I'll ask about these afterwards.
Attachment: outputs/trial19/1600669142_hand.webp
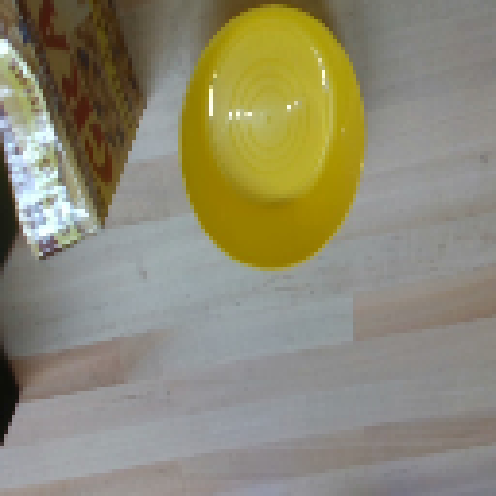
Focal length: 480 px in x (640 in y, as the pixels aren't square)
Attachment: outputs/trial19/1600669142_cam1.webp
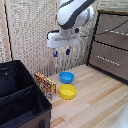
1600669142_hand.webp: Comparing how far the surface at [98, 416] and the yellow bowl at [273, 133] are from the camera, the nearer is the yellow bowl at [273, 133].
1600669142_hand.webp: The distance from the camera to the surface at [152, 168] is 14.1in.
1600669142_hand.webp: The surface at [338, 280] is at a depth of 15.2in.
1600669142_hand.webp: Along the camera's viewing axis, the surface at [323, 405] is 16.8in out.
